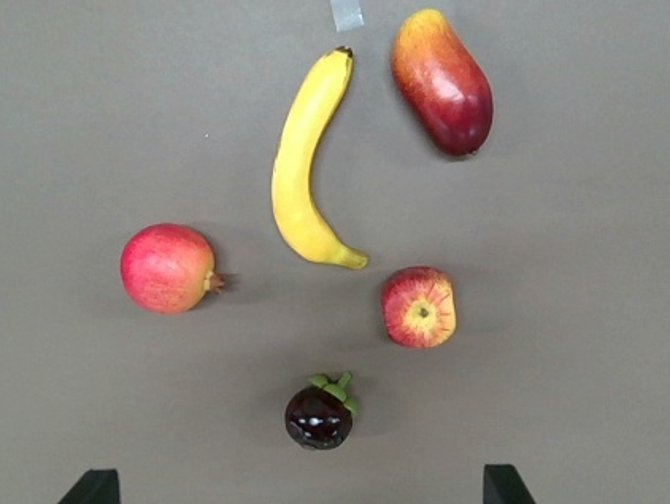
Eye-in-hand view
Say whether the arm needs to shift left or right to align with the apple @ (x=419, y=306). Right, judging by the image.
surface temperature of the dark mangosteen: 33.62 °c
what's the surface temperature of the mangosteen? 33.62 °c
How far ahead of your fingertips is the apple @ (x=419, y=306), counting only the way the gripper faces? Roughly 34.6 cm.
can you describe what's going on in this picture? five pieces of fruit are spread out on a plain grey surface, seen from above. there's a yellow banana, a red and orange mango, a pomegranate, a red and yellow apple and a dark mangosteen with green leaves on top. two dark gripper fingertips poke in at the bottom edge, and a bit of tape is stuck down near the top.
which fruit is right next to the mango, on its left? the banana is just to the left of the mango.
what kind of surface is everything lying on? it's all lying on a plain, flat grey surface.
